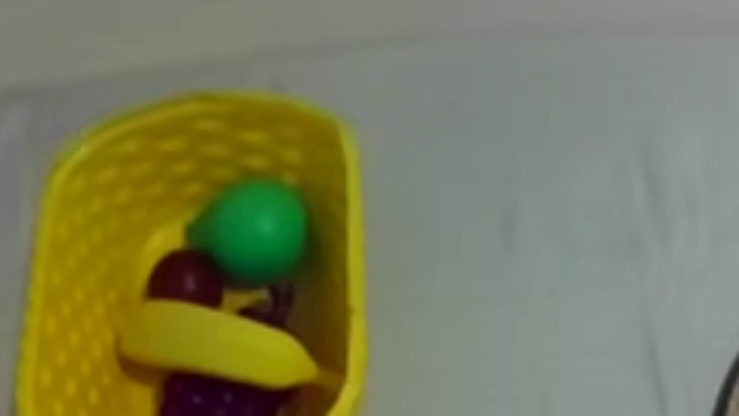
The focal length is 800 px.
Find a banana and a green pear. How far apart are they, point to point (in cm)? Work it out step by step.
Banana: at (218, 344), depth ≈ 44.8 cm
Green pear: at (249, 230), depth ≈ 48.9 cm
Difference in the image plane ≈ 6.8 cm
Depth difference = 48.9 - 44.8 = 4.1 cm
Total distance = √(difference in the image plane² + depth difference²) = √(6.8² + 4.1²) = 7.9 cm
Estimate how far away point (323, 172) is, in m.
0.494
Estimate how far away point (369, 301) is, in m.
0.539
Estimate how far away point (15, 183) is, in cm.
61.6
